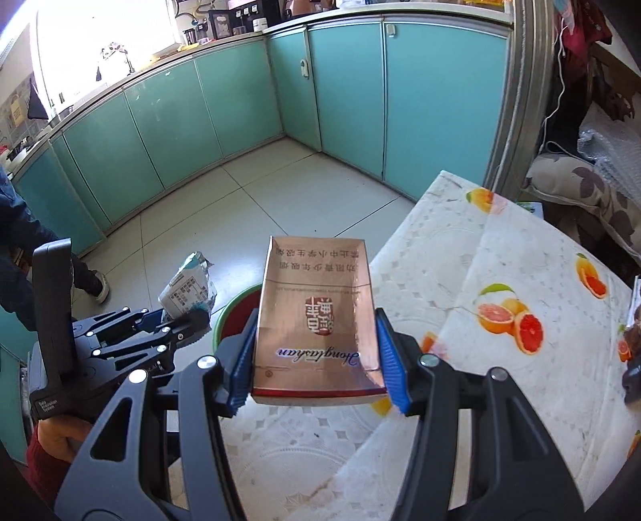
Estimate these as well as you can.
Between the point at (227,265) and the point at (267,330), the more distant from the lens is the point at (227,265).
The range from the camera to the point at (408,247) is 8.6in.
The distance between the lens and the point at (513,247) is 8.0in.
